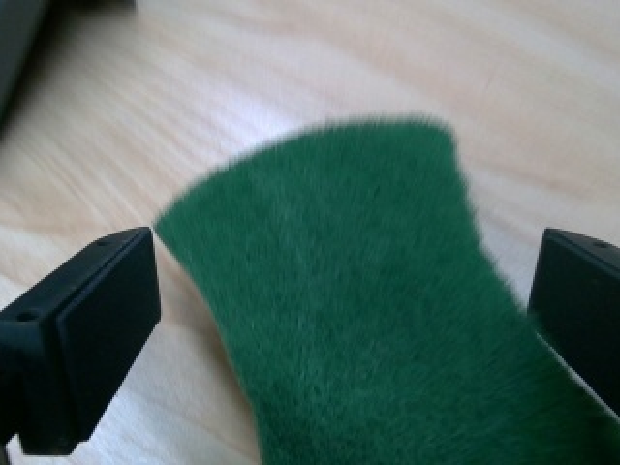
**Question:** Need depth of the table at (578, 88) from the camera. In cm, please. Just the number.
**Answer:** 14.3

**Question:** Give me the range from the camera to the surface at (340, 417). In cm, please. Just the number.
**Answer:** 7.8

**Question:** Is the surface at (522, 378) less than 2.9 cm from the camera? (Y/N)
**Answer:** N

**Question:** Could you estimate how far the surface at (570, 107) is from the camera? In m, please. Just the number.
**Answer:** 0.140

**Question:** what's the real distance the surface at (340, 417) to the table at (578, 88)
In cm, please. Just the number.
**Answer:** 13.6

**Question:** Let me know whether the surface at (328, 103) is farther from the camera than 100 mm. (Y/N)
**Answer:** Y

